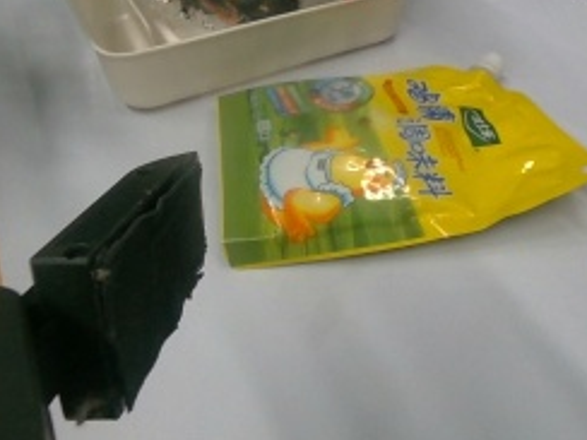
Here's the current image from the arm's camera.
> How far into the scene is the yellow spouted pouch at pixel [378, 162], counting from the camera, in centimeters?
28.6 cm
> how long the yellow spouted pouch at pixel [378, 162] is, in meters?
0.198 m
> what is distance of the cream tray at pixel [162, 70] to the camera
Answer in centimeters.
31.8 cm
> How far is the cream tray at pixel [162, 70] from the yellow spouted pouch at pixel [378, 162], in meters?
0.145 m
